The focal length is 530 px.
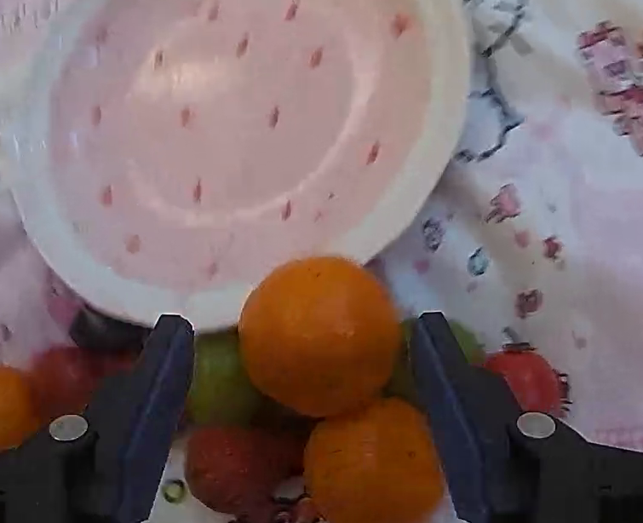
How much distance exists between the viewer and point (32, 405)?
177 millimetres

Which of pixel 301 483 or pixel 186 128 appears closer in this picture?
pixel 301 483

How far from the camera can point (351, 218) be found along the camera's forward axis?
0.584 feet

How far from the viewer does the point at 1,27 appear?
0.779 feet

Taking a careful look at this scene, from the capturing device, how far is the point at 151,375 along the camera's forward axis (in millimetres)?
96

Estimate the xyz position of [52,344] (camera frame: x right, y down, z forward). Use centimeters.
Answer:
(-11.3, 3.8, 20.1)

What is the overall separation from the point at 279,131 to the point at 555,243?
0.374ft

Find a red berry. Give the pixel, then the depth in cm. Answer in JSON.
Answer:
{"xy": [235, 466], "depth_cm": 14.8}

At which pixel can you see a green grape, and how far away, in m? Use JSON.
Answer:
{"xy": [221, 380], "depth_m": 0.166}

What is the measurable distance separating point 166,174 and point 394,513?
0.16m

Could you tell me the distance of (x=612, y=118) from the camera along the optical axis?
0.16 m

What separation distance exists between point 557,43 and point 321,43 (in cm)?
9.7

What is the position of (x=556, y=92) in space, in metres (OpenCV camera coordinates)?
(0.086, -0.059, 0.170)

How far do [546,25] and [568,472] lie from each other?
0.16 m

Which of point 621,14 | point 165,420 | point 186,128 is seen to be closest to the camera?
point 165,420

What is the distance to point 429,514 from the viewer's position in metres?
0.14

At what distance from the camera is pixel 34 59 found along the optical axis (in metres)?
0.21

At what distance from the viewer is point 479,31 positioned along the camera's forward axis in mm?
178

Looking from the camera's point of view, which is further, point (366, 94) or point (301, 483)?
point (366, 94)
